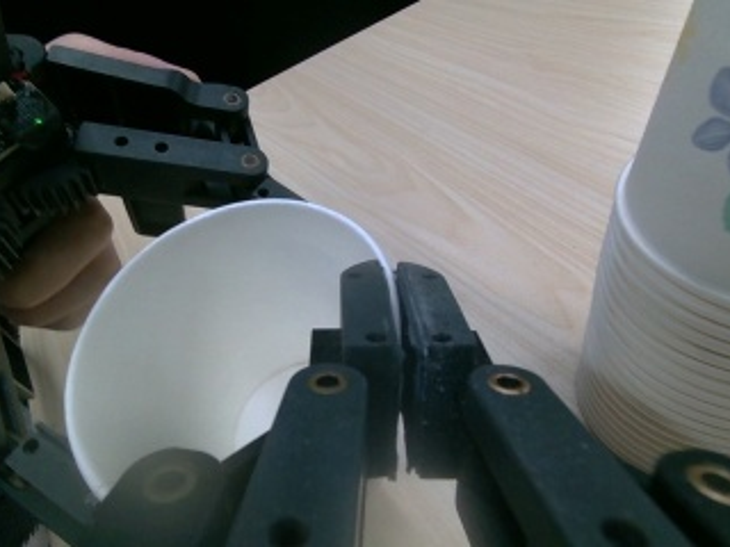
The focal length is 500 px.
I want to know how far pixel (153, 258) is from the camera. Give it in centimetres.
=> It's 9.9 cm away.
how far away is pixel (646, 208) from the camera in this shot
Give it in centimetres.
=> That's 12.3 cm.
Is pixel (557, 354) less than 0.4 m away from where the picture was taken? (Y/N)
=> Y
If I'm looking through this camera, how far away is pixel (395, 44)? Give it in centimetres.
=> Its depth is about 46.3 cm.
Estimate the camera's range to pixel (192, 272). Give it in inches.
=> Roughly 4.2 in.
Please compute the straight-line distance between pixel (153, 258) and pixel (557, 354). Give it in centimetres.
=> ~18.0 cm
